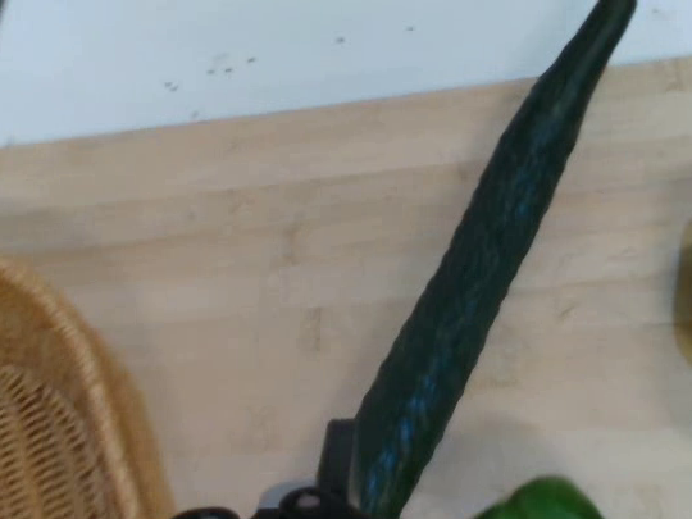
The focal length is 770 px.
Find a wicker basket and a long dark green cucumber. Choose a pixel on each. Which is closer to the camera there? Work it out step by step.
Wicker basket: at (72, 502), depth ≈ 37.8 cm
Long dark green cucumber: at (409, 404), depth ≈ 32.9 cm
Compare the depths: 32.9 < 37.8
Answer: long dark green cucumber
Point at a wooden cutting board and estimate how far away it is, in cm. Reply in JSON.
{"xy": [251, 259], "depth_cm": 41.9}
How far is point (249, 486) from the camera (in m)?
0.38
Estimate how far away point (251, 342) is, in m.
0.40
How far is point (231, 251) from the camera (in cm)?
42.3
